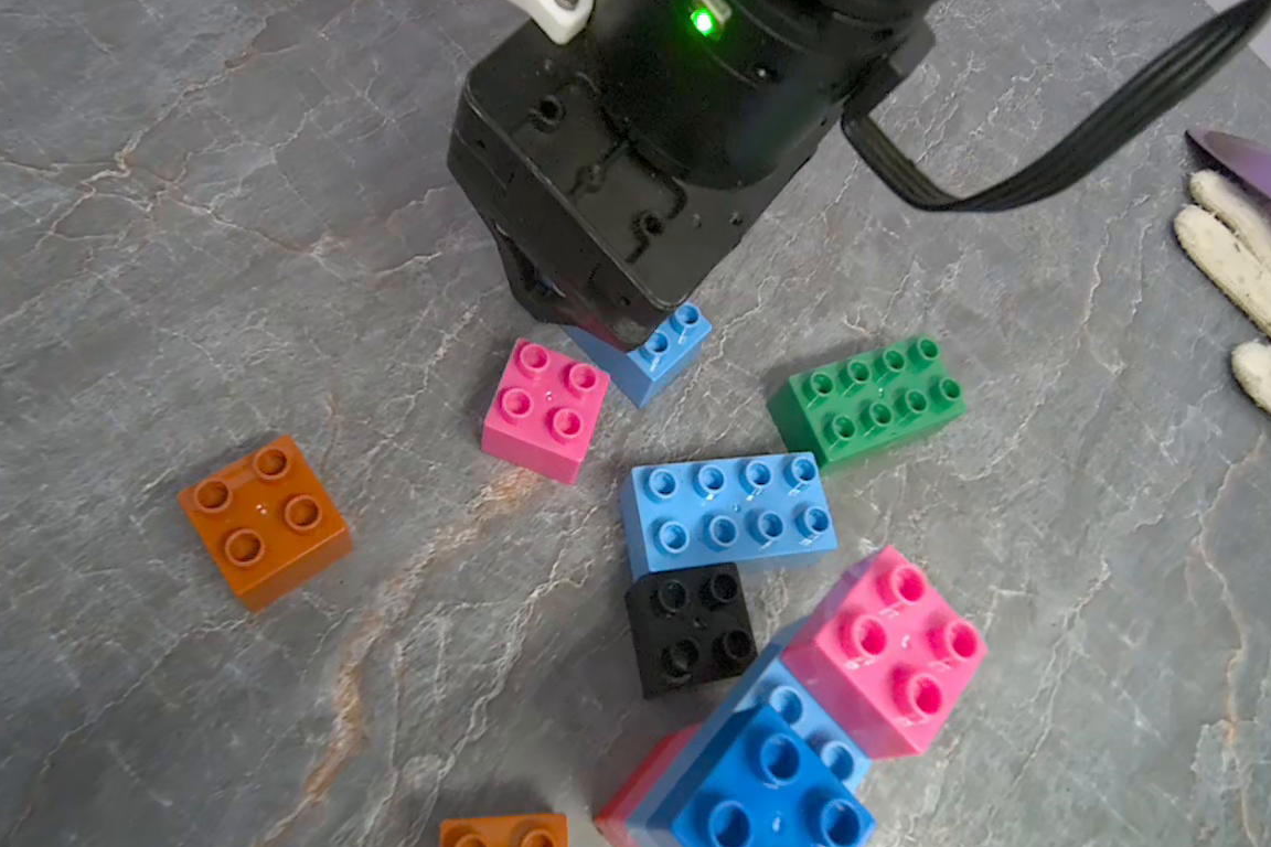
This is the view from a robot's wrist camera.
Quick one: the light blue brick at (741, 507) wider than 6.4 cm? Answer in JSON.
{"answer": false}
In the photo, does the orange square at (521, 843) lie right or left of the light blue brick at (741, 507)? Answer in JSON.
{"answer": "left"}
Is the pink square at (536, 429) too wide to fit between the fingers when they open to 2 cm? Answer in JSON.
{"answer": true}
Tell me if the orange square at (521, 843) is up or down from the pink square at (536, 429) in this photo. Answer in JSON.
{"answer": "down"}
The light blue brick at (741, 507): which way does the pink square at (536, 429) have to move to get there, right or left? Answer in JSON.
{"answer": "right"}
Relative to the photo, should the orange square at (521, 843) be pushed down or up so it arrives at the light blue brick at (741, 507)? Answer in JSON.
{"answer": "up"}
